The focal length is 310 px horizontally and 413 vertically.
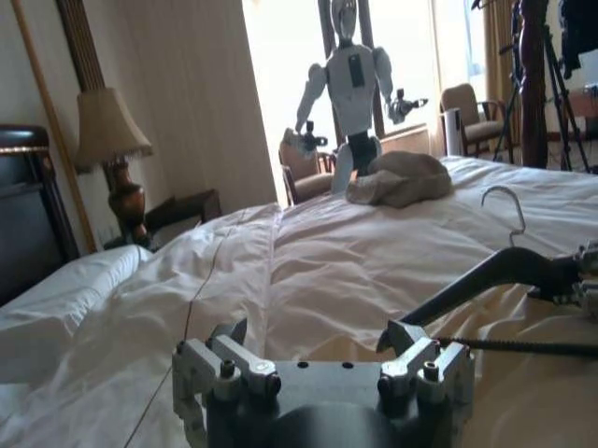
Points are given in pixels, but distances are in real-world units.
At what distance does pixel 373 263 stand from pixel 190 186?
114.71 inches

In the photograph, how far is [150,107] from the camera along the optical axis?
3.181 m

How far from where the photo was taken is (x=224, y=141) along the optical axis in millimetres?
3330

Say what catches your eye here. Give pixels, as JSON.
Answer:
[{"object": "hanger", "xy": [486, 274]}]

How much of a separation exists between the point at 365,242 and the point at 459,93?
390.8 centimetres

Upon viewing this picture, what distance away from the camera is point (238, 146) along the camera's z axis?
3.346m

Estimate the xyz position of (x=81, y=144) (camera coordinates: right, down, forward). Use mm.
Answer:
(-1285, -358, 1747)

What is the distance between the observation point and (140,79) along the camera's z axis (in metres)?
3.073

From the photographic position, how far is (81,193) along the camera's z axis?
180.8 cm

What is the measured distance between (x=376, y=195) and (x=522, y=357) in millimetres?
902

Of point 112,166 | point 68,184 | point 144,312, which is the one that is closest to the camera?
point 144,312

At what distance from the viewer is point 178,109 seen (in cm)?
323.6

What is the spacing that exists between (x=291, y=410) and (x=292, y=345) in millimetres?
512

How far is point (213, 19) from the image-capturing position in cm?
318.5

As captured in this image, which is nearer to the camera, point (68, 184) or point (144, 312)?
point (144, 312)

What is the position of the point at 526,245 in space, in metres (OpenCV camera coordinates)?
(0.494, 0.032, 0.671)

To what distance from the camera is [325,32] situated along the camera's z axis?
14.186 feet

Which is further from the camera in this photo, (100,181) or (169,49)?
(169,49)
